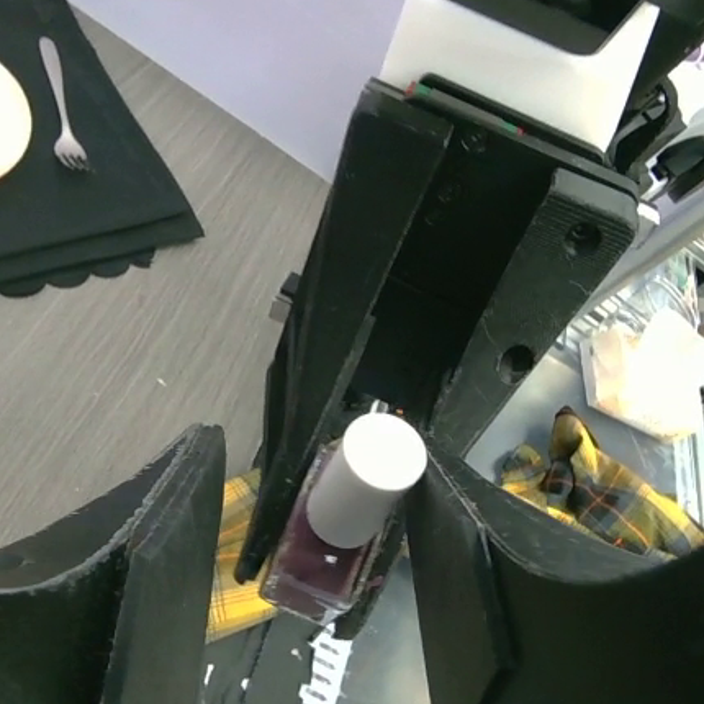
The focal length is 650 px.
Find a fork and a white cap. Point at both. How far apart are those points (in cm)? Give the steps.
Fork: pixel (71, 151), depth ≈ 57.9 cm
White cap: pixel (377, 462), depth ≈ 11.3 cm
Difference in the image plane ≈ 31.6 cm
Depth difference = 57.9 - 11.3 = 46.6 cm
Distance = √(difference in the image plane² + depth difference²) = √(31.6² + 46.6²) = 56.3 cm
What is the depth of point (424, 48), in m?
0.15
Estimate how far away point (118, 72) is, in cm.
67.5
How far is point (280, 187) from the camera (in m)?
0.71
